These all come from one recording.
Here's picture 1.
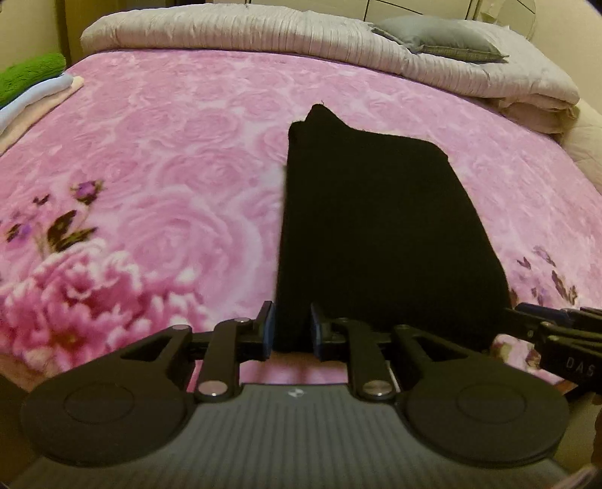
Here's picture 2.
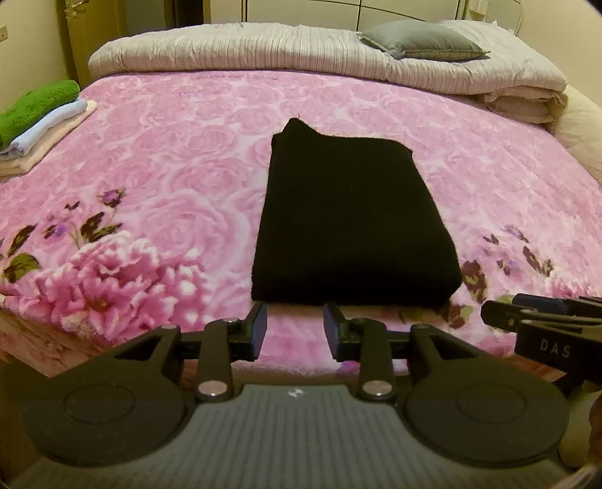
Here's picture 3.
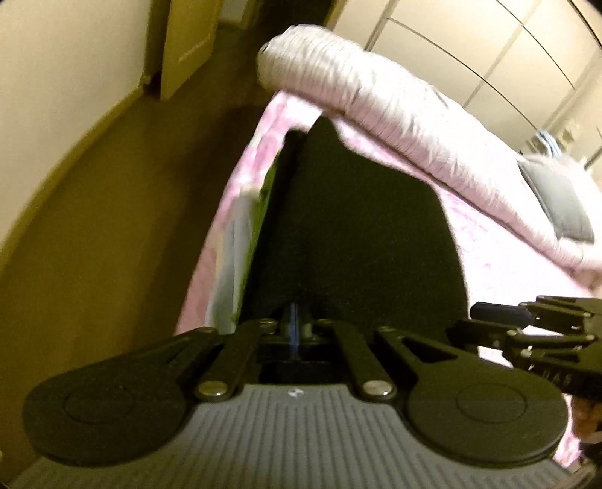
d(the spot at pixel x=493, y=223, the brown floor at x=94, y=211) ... 1354 millimeters
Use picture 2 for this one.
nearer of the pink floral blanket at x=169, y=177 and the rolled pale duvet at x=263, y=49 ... The pink floral blanket
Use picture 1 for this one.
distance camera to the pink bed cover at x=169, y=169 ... 292 millimeters
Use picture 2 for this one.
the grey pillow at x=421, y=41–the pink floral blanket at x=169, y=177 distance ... 913 millimeters
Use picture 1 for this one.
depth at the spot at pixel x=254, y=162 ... 320 millimeters
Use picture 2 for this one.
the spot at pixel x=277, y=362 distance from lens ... 222 millimeters
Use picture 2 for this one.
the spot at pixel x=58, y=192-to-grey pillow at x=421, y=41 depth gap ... 378 millimeters
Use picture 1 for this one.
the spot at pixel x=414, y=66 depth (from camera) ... 656 millimeters
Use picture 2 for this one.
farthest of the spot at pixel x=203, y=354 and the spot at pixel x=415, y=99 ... The spot at pixel x=415, y=99
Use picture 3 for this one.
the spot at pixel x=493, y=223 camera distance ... 686 millimeters
